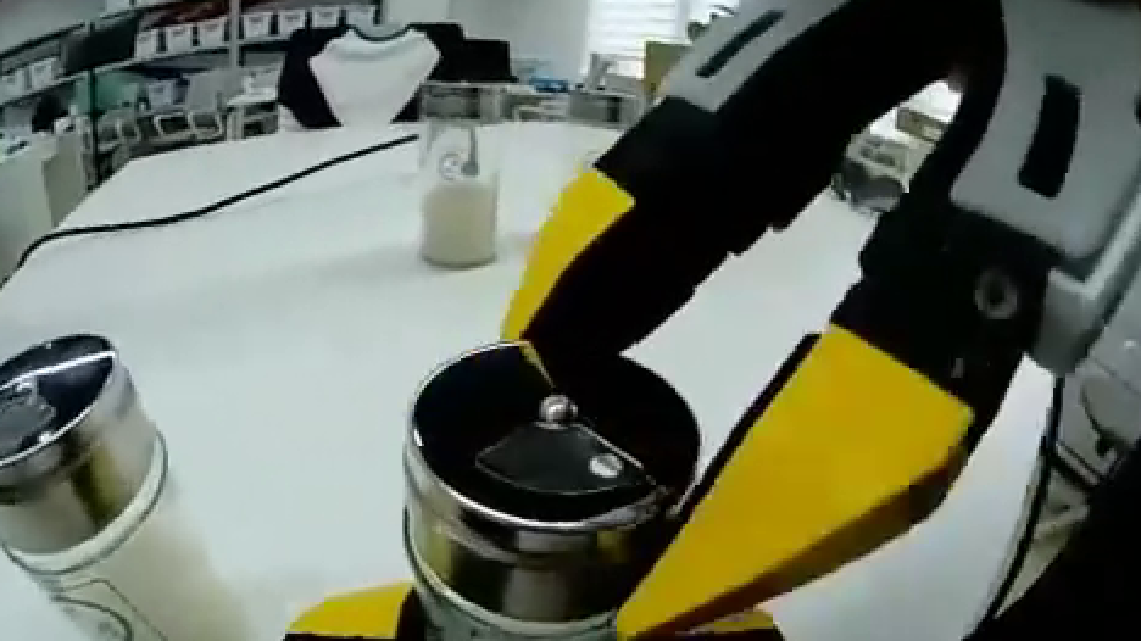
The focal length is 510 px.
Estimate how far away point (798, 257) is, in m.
0.455
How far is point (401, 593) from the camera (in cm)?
9.5
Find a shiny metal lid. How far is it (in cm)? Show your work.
Location: (549, 478)
Edge pixels: (405, 466), (671, 504)
Size in the image = sqrt((671 - 405)**2 + (504 - 466)**2) = 269 px
Actual size ~ 3.6 cm
Distance = focal length * actual size / size in the image = 510 * 3.6 / 269 = 6.8 cm
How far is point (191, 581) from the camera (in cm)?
8.7
